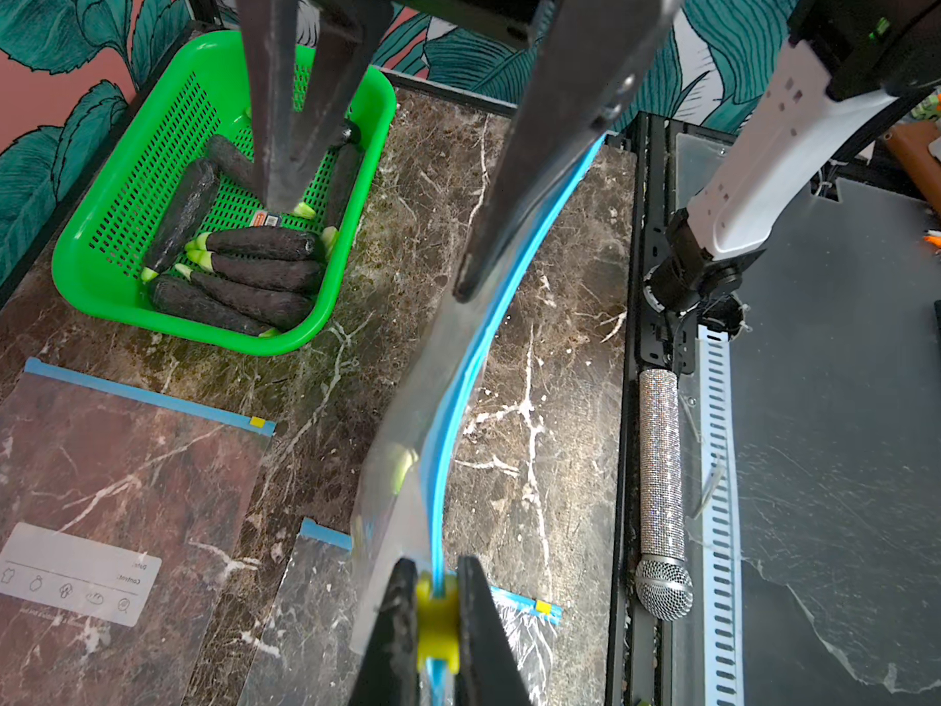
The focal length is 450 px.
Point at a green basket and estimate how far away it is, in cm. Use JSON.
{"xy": [198, 101], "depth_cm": 57.1}
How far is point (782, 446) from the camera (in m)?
0.524
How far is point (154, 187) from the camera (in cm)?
51.8
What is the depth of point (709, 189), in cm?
41.4
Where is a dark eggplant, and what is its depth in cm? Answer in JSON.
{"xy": [177, 297], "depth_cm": 47.8}
